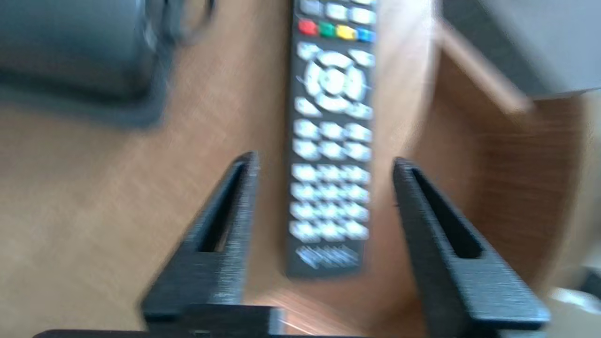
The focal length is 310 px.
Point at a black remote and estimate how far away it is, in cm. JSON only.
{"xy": [330, 140], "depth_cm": 18.1}
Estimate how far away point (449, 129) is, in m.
0.338
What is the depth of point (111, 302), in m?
0.182
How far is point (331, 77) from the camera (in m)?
0.178
